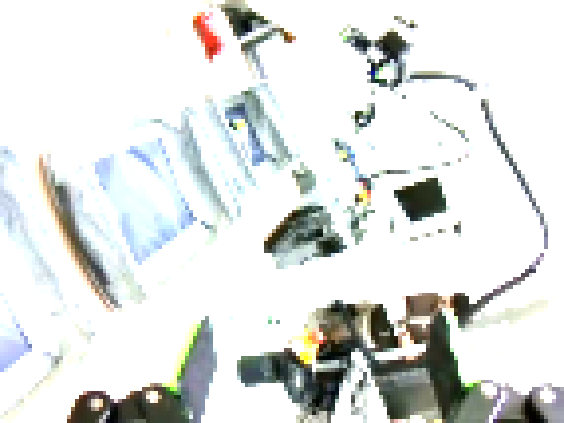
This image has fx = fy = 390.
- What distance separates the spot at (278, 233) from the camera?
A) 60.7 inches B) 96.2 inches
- B
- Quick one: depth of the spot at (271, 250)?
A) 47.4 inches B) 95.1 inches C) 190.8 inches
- B
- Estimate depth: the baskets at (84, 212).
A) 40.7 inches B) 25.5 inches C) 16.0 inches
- C
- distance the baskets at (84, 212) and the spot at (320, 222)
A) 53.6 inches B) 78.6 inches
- B
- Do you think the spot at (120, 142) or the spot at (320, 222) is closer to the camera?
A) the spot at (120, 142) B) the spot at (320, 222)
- A
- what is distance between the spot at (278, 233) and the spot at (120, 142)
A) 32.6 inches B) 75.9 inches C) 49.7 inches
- B
